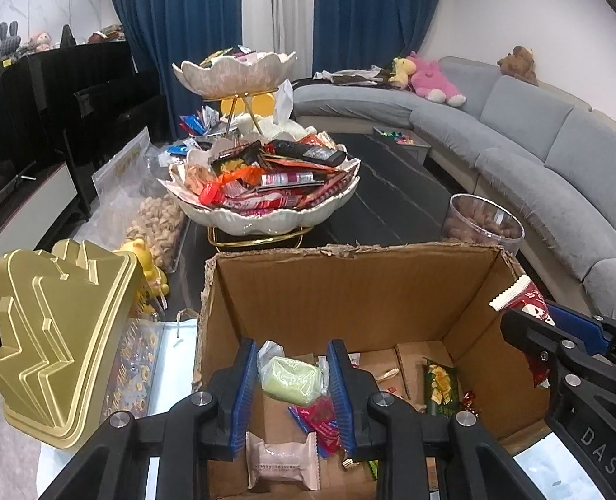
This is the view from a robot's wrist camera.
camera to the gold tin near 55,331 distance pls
Approx. 13.3 cm
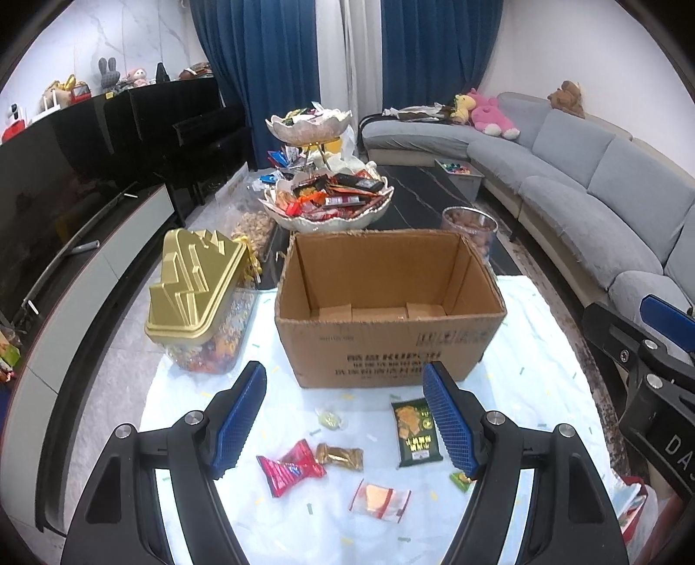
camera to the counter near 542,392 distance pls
Approx. 29.9 cm
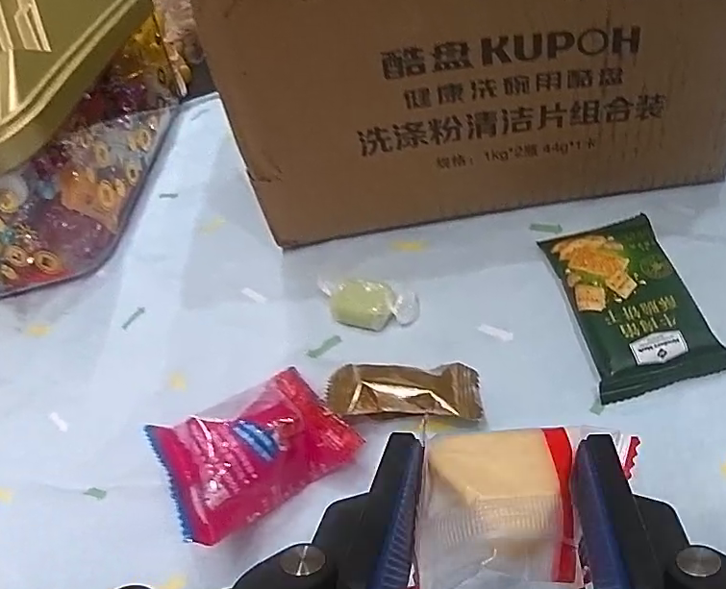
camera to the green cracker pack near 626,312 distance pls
Approx. 20.6 cm
